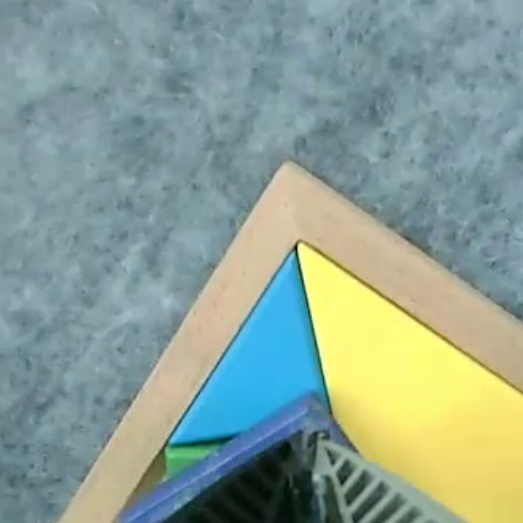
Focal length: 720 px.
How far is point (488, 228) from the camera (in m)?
0.137
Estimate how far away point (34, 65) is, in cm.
13.1
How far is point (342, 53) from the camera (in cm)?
12.8
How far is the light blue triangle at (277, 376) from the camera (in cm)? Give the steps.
Actual size ~ 1.8 cm
Edges: (228, 345), (307, 396)
Apparent size = sqrt((307 - 228)**2 + (396 - 345)**2) = 94 px
Distance from the camera = focal length * actual size / apparent size = 720 * 1.8 / 94 = 13.8 cm
